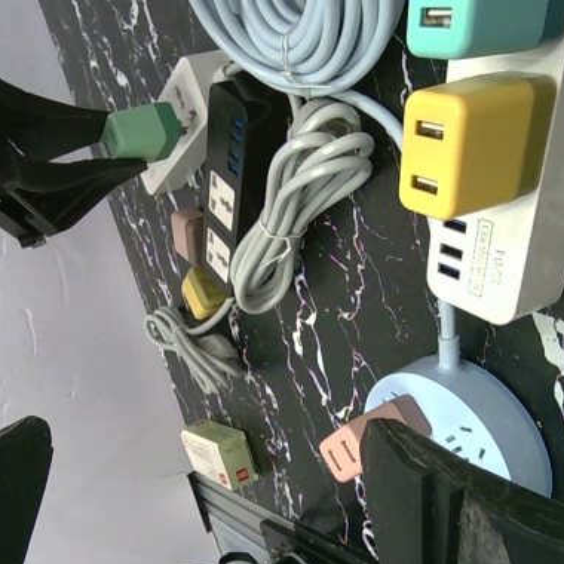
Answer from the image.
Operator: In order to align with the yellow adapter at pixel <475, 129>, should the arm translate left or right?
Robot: Right.
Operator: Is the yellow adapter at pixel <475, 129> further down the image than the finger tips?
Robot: No.
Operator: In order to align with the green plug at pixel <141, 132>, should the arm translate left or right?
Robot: Left.
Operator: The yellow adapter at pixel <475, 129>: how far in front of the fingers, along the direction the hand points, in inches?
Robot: It's 3 in.
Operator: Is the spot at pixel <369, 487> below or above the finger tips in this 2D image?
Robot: In the 2D image, the spot at pixel <369, 487> is below the finger tips.
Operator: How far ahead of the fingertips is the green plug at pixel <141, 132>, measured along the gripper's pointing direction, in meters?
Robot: 0.28 m more.
